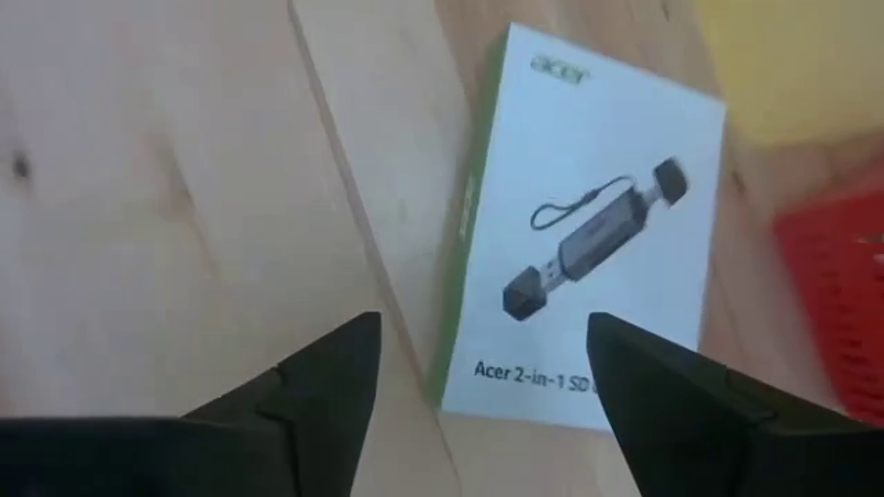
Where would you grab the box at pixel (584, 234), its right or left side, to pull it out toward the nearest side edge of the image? right
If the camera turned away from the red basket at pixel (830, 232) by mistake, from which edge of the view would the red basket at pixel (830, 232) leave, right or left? right
